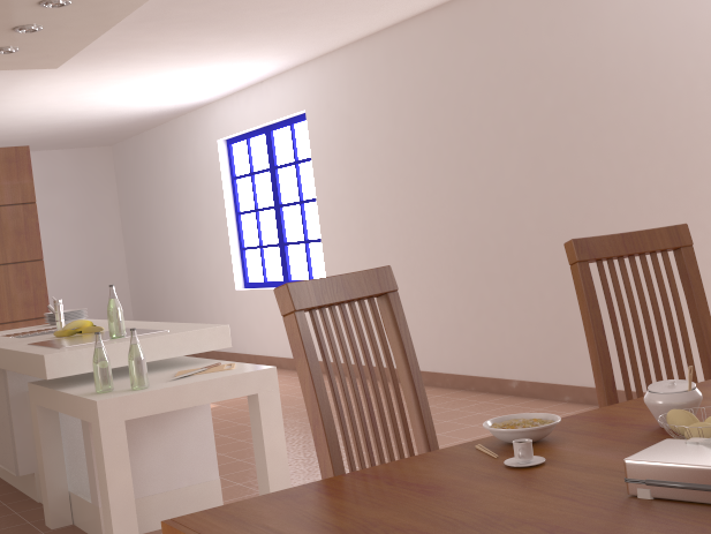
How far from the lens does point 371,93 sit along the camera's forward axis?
7348mm

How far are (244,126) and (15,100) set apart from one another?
6.68 feet

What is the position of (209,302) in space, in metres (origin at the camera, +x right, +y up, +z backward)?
(-1.48, -0.36, -10.24)

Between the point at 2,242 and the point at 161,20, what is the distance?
2.04 metres

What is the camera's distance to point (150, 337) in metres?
4.27

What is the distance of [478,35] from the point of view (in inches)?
248

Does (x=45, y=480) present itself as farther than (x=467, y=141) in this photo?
No

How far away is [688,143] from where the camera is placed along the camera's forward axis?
5.10 meters

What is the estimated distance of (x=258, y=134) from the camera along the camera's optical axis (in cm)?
910

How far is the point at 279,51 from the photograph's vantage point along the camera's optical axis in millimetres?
7409

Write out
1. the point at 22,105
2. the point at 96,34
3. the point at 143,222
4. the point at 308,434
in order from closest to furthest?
the point at 96,34 → the point at 308,434 → the point at 22,105 → the point at 143,222

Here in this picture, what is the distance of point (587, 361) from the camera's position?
19.2 feet

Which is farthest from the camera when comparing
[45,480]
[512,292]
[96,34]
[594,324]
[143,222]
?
[143,222]

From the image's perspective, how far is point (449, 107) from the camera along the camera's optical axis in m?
6.62

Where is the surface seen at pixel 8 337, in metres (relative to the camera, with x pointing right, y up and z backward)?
(-1.85, -0.38, -5.36)

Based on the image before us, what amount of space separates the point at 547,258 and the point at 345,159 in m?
2.23

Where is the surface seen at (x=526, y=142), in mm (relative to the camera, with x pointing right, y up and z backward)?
(998, 731, -6059)

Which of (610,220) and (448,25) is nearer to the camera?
(610,220)

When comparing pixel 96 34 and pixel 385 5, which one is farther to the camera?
pixel 385 5

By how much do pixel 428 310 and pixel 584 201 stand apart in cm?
170

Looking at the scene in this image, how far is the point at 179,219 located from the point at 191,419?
21.4 feet

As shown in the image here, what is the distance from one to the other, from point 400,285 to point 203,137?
11.2ft

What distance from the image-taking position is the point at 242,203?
974cm
